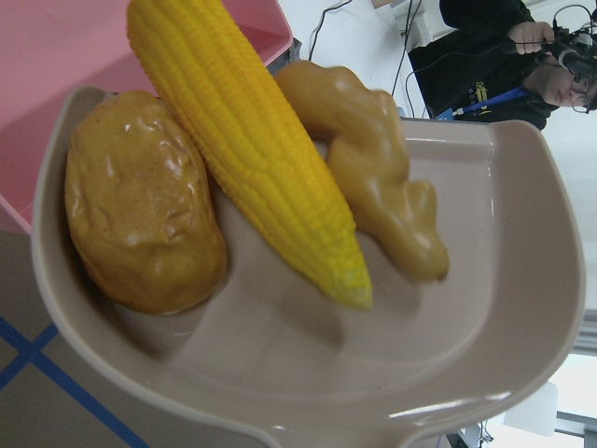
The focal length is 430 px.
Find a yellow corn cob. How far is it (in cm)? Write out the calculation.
Position in the image: (253, 148)
Edges: (214, 178), (300, 121)
Apparent size = √((300 - 214)² + (178 - 121)²) = 103 px
Actual size ≈ 4.4 cm
Distance = focal length × actual size / apparent size = 430 × 4.4 / 103 = 18.4 cm
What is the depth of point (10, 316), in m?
0.33
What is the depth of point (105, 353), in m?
0.18
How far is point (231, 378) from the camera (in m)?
0.19
